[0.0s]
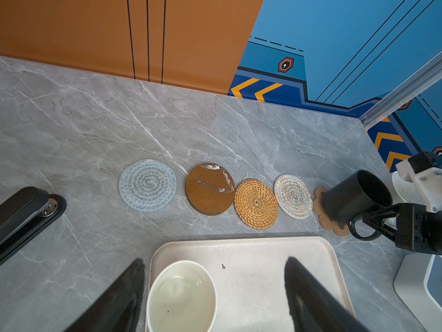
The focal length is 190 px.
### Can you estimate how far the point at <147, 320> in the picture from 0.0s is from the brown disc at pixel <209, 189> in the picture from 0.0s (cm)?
I'd say 22.7 cm.

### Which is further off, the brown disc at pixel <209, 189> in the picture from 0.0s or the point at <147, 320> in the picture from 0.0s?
The brown disc at pixel <209, 189> in the picture from 0.0s is the farther one.

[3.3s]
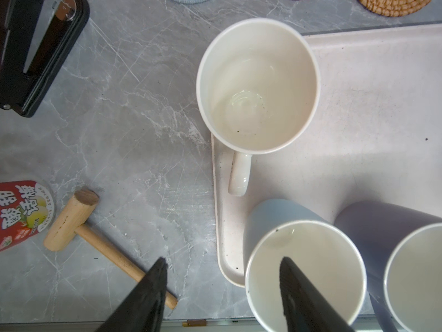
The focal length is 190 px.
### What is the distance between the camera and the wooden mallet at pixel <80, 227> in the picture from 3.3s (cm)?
Looks like 23.4 cm.

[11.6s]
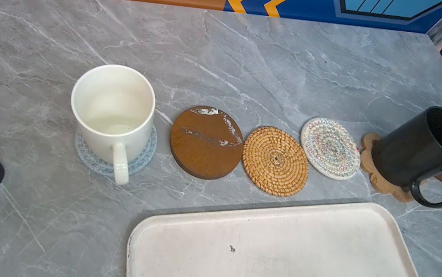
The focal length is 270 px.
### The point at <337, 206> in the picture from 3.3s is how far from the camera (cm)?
It's 22.4 cm away.

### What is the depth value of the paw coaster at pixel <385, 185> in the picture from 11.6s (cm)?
44.8 cm, roughly.

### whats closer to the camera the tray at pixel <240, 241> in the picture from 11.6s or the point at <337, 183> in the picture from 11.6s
The tray at pixel <240, 241> in the picture from 11.6s.

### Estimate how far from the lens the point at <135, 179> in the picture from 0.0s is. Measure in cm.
36.4 cm, roughly.

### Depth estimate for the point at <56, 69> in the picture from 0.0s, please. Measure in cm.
Approximately 42.7 cm.

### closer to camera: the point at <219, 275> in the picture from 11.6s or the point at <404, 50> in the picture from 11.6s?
The point at <219, 275> in the picture from 11.6s is closest.

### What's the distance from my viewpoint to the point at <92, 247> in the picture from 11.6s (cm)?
Roughly 29.2 cm from the viewpoint.

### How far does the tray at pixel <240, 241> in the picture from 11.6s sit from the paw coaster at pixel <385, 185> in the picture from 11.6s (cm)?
Approximately 26.4 cm.

